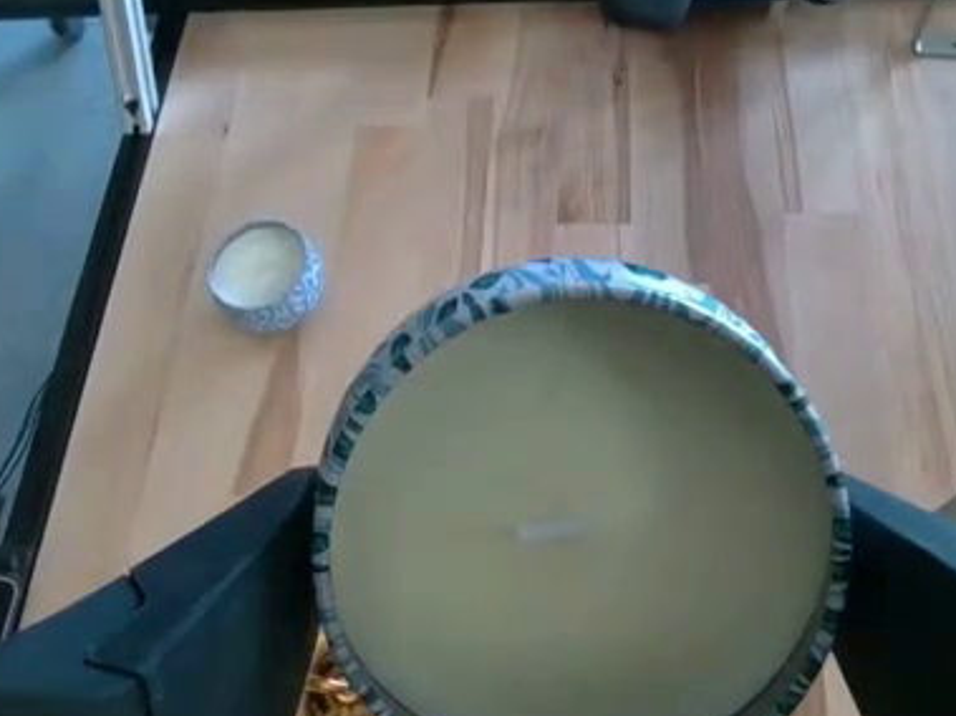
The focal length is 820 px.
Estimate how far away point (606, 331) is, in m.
0.087
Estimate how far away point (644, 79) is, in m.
0.532
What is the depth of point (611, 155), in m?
0.511
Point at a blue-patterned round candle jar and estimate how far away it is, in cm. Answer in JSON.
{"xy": [583, 510], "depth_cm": 9.4}
